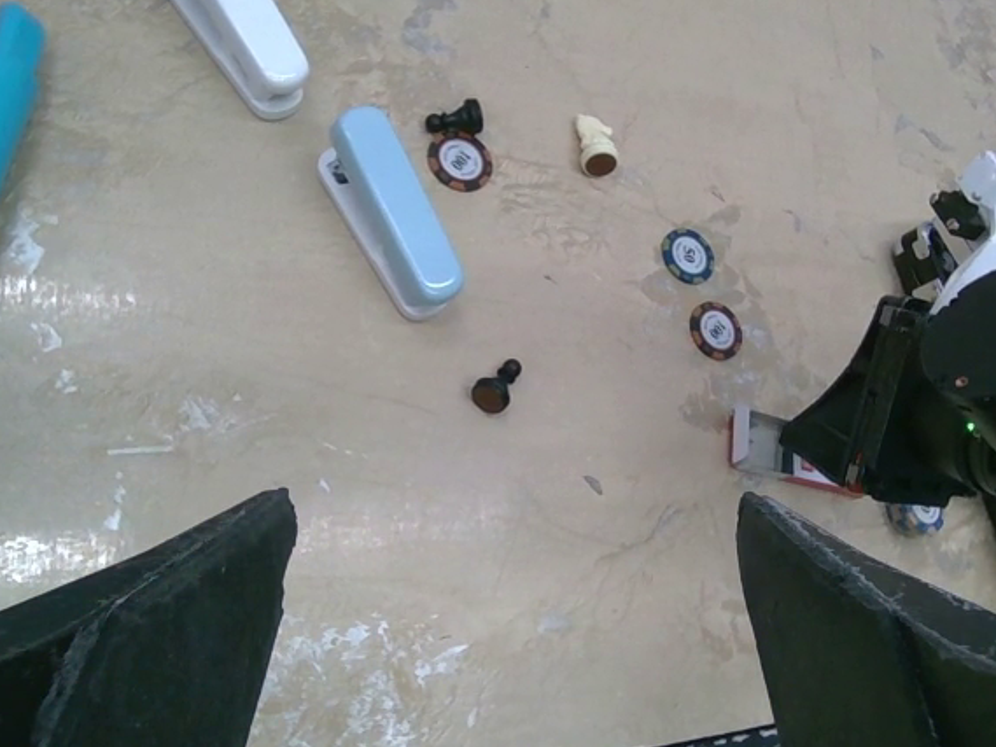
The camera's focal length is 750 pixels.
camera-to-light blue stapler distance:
365 mm
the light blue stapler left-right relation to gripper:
left
